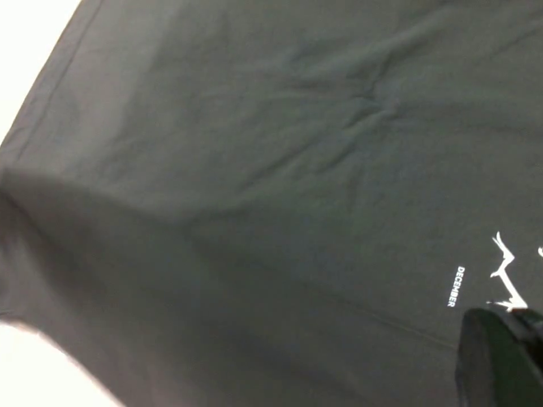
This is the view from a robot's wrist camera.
**Along the viewing direction, how far away is the point at (237, 31), in centimeters? Just the number.**
47.2

**Looking at this photo, what's the depth of the point at (308, 250), in centimeters? Just the number.**
37.5

**Give the depth of the point at (388, 55) relative to the camera. Report lengths in centimeters. Just the number.**
41.3

